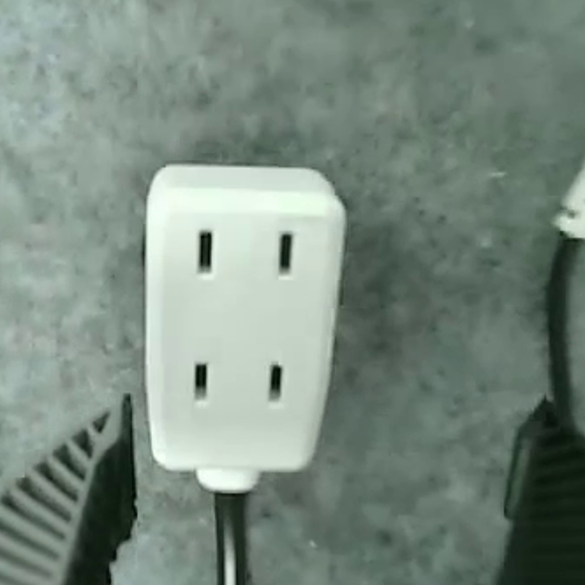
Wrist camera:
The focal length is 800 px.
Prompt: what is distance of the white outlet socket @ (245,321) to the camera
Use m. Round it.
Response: 0.11 meters

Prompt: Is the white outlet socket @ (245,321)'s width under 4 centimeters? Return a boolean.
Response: true

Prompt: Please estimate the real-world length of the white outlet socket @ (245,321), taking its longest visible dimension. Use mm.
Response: 48 millimeters

